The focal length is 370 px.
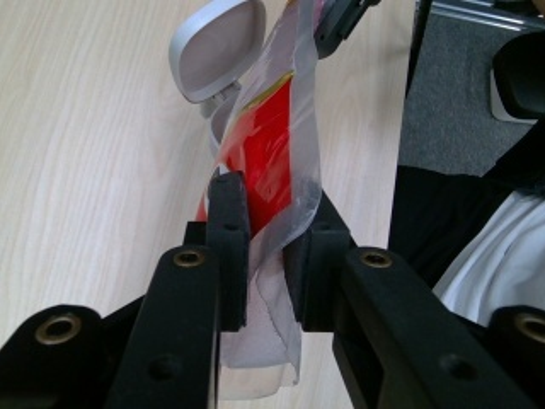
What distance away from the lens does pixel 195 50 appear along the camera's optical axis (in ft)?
0.79

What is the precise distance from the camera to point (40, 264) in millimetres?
341

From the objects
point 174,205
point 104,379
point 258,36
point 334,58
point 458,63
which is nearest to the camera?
point 104,379

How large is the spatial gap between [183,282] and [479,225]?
46.5cm

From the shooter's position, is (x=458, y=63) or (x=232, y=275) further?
(x=458, y=63)

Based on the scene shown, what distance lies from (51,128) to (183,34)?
0.790ft

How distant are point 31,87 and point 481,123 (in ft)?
3.87

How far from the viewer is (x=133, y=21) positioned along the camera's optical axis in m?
0.41

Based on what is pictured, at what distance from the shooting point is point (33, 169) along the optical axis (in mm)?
361

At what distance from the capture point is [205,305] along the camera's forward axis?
6.3 cm

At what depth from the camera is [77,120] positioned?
379 millimetres

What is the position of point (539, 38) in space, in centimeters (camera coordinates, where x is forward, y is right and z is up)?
(39.4, 26.5, 16.6)

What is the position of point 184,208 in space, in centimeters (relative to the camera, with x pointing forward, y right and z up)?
(37.0, -9.0, -0.4)

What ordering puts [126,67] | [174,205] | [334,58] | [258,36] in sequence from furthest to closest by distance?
[334,58] > [126,67] > [174,205] > [258,36]

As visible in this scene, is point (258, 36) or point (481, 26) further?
point (481, 26)

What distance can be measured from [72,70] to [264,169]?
39.0cm

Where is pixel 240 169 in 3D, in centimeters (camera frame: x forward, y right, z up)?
(11.7, -1.0, 1.1)

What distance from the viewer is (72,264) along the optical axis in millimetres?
345

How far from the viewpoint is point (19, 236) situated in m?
0.34

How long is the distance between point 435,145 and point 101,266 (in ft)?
3.36

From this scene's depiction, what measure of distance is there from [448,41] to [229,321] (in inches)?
53.91

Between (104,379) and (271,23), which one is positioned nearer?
(104,379)

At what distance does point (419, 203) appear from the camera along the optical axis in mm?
476
